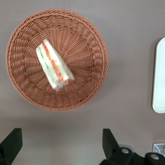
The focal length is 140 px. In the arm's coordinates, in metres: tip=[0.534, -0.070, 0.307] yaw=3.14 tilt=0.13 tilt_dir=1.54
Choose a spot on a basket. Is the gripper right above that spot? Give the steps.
Basket: at (23, 85)
Where the gripper would land: (69, 75)
Gap right in the image: about -0.144 m
Gap up in the image: about -0.021 m
Image right, in the arm's axes = (cos(yaw), sin(yaw)) = (cos(3.14), sin(3.14)) = (-1.000, 0.002)
Image up, in the arm's axes = (-sin(yaw), cos(yaw)) = (-0.002, -1.000)
Move = gap right * image right + gap up * image up = -0.144 * (-1.000, 0.002) + (-0.021) * (-0.002, -1.000) = (0.144, 0.021) m
Target = tip + move = (0.534, -0.070) + (0.144, 0.021) = (0.678, -0.049) m
Length of the move = sqrt(0.144^2 + 0.021^2) = 0.146 m
Lined up (within 0.02 m)? 0.146 >= 0.02, so no
